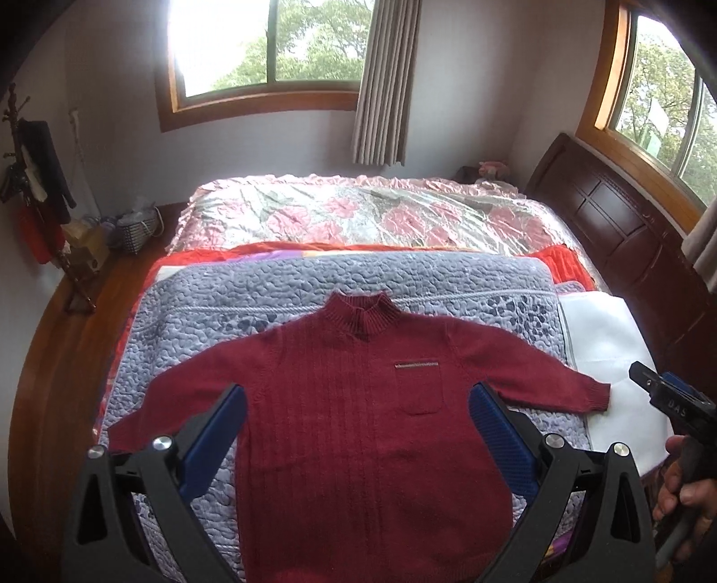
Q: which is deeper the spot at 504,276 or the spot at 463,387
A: That would be the spot at 504,276.
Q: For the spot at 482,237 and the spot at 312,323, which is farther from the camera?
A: The spot at 482,237, by depth.
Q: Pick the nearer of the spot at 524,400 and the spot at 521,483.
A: The spot at 521,483 sits closer.
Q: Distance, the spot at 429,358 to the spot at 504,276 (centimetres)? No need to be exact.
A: 30 centimeters or so.
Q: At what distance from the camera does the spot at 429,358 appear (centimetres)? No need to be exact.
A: Roughly 52 centimeters.
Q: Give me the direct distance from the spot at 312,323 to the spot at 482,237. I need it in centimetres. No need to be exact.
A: Around 93 centimeters, point to point.
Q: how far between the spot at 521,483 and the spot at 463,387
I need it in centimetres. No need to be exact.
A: Just about 45 centimeters.
